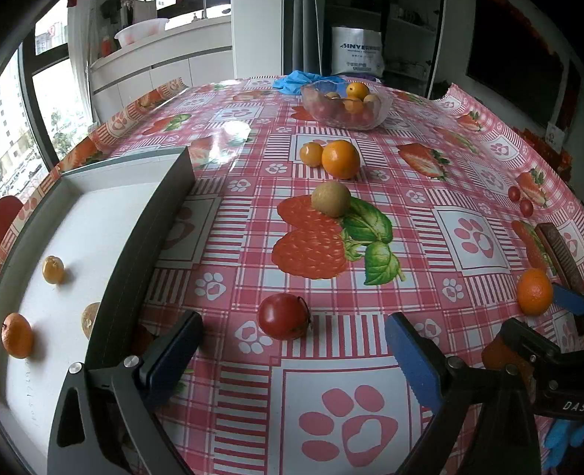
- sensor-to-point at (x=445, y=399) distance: 4 centimeters
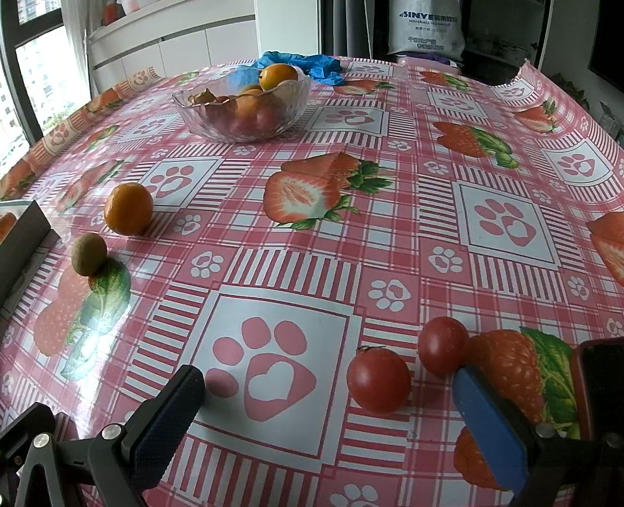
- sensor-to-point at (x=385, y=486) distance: 8 centimeters
